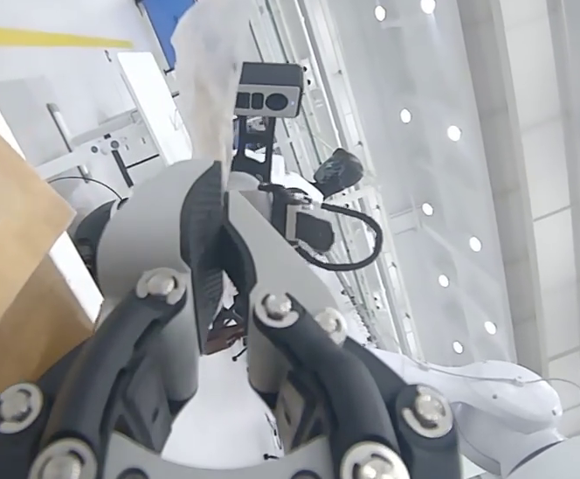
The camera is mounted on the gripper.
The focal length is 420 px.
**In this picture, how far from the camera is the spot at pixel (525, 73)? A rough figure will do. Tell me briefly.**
Maybe 4.6 m.

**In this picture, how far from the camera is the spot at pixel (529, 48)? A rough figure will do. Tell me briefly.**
Maybe 4.5 m.

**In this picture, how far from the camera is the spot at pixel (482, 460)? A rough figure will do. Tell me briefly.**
Maybe 0.6 m.

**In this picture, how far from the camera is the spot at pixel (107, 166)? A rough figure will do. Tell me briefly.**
Maybe 2.7 m.

